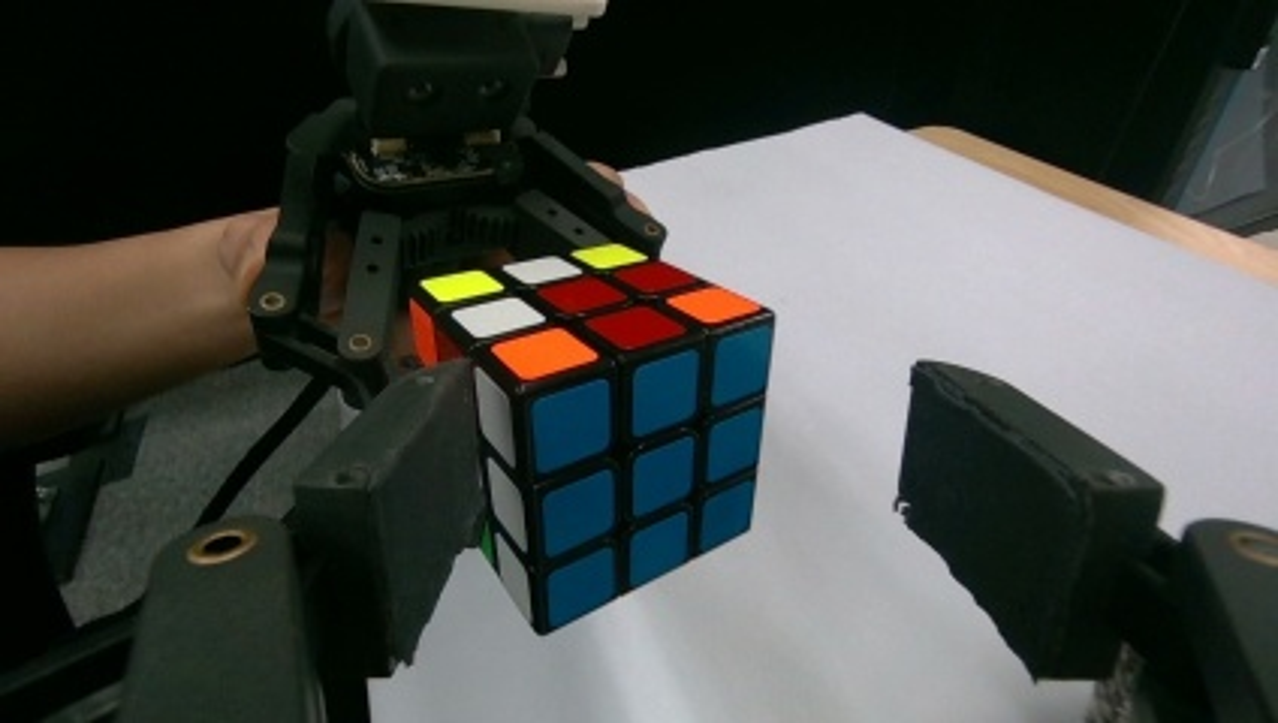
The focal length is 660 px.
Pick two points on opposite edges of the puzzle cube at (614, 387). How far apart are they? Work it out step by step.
True span ≈ 7.5 cm
Opposite edges: (571, 255), (672, 567)
Span in pixels = sqrt((672 - 571)^2 + (567 - 255)^2) = 328 px
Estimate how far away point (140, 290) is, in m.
0.270
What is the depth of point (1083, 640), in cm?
6.8
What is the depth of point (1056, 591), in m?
0.068
